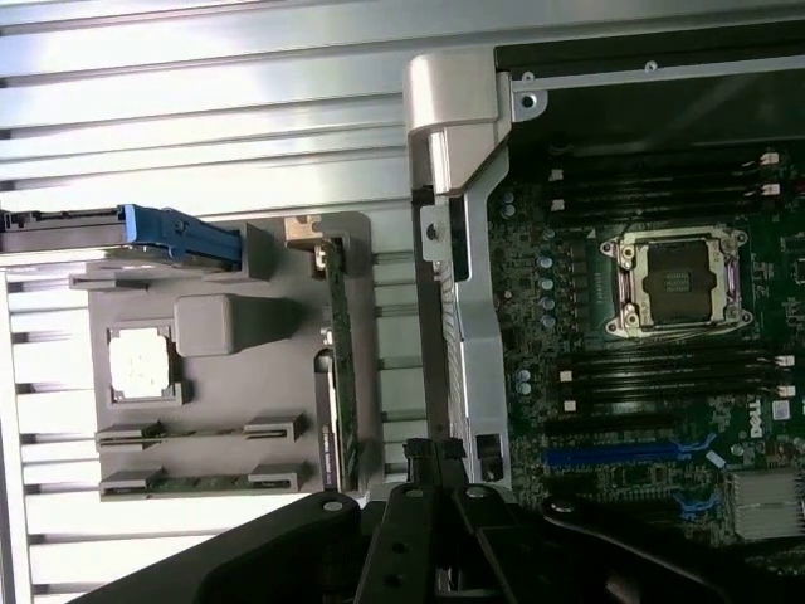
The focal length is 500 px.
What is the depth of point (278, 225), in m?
0.37
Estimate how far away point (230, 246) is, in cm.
31.5
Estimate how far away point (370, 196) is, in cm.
37.2
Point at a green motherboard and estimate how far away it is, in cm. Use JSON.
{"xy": [649, 271], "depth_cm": 34.5}
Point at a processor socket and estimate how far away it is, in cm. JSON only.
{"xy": [677, 279], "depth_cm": 34.4}
